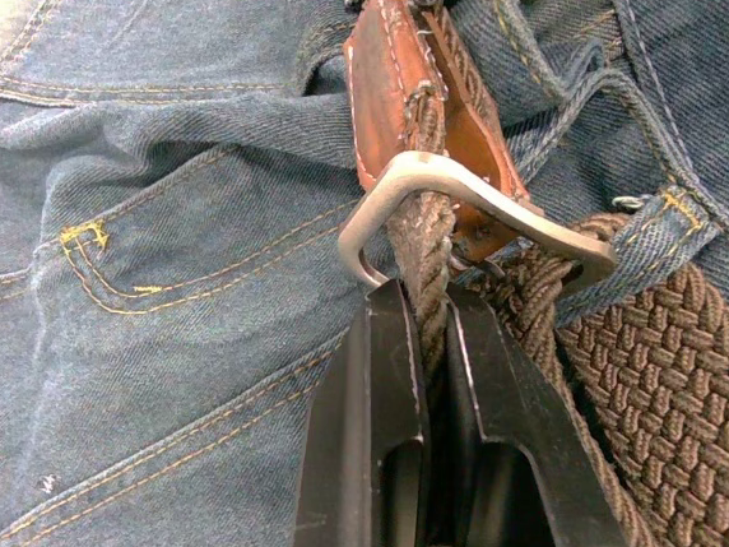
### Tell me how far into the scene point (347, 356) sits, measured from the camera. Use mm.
72

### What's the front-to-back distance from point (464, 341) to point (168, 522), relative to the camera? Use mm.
81

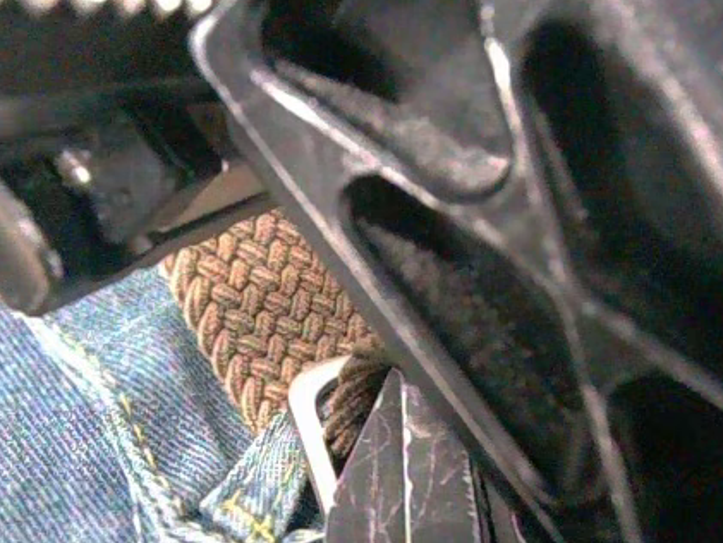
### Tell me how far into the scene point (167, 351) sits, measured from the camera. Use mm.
106

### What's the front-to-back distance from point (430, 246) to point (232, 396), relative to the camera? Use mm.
50

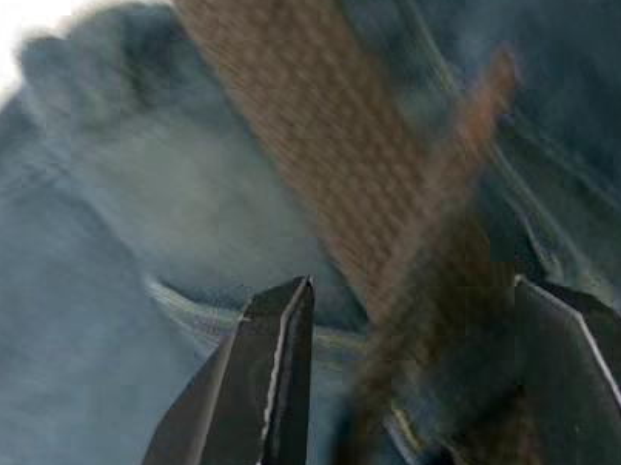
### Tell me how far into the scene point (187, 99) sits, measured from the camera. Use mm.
140

